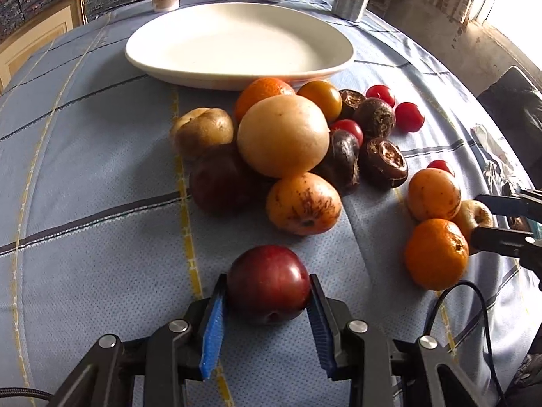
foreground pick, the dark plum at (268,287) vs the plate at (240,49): dark plum
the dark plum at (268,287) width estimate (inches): 1.5
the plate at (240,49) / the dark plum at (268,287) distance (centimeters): 25.7
